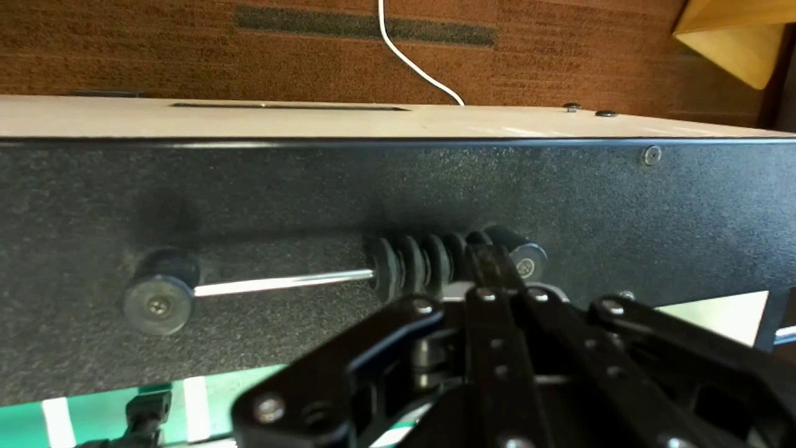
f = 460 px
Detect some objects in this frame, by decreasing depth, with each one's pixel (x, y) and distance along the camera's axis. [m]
- wooden furniture: [744, 38], 1.415 m
- metal rod: [240, 287], 0.195 m

